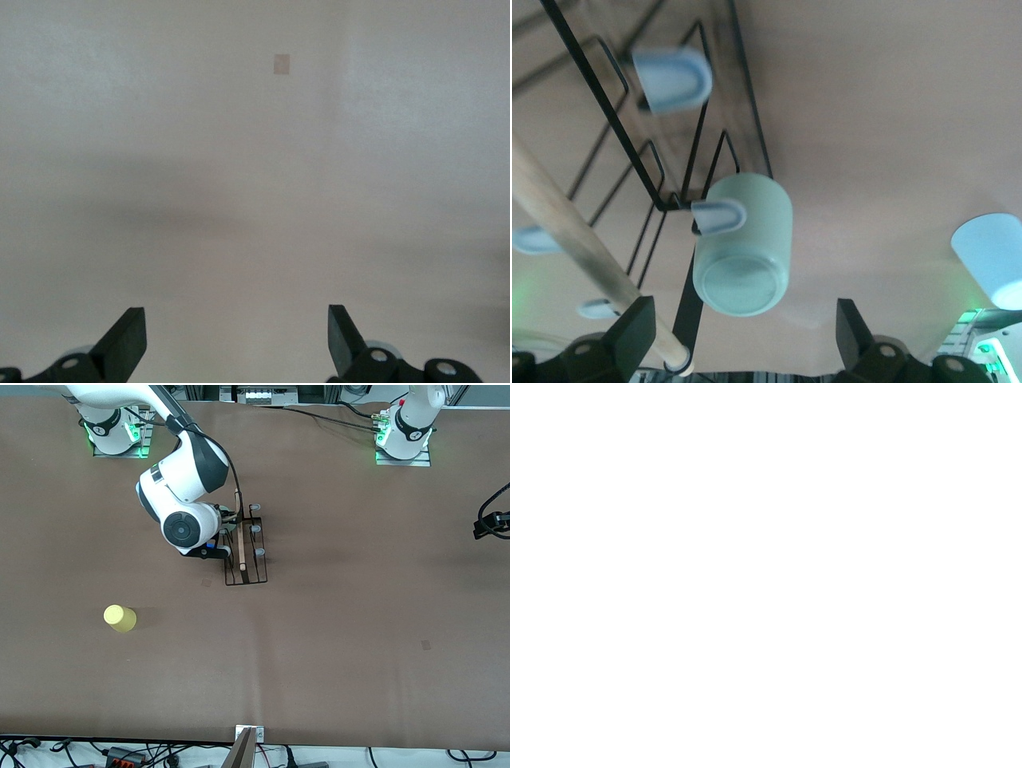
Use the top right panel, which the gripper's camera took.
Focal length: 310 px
Find: distance between gripper tips and the grey-tipped peg seen at column 717, row 216.
[A] 3.0 centimeters [B] 5.1 centimeters [C] 8.5 centimeters
Answer: B
Which is more near to the fingers, the mint green cup seen at column 744, row 250 or the holder seen at column 754, row 116?
[A] the mint green cup [B] the holder
Answer: A
How far to the left or right of where the gripper is pointing is the light blue cup seen at column 991, row 259?
[A] 24.7 centimeters to the right [B] 24.7 centimeters to the left
Answer: A
After a 30 centimeters push forward along its pointing axis, is the end effector still shy of the light blue cup seen at column 991, row 259?
[A] Yes [B] No
Answer: B
